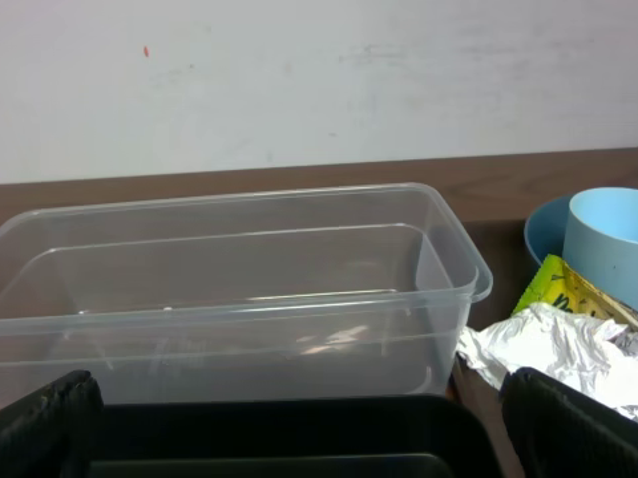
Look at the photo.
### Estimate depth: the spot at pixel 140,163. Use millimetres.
590

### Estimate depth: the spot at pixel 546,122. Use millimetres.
578

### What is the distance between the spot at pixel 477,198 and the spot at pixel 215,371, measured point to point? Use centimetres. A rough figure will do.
37

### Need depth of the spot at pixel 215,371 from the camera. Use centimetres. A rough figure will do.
24

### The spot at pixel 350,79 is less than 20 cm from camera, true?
no

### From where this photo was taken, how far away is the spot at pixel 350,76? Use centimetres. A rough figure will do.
54

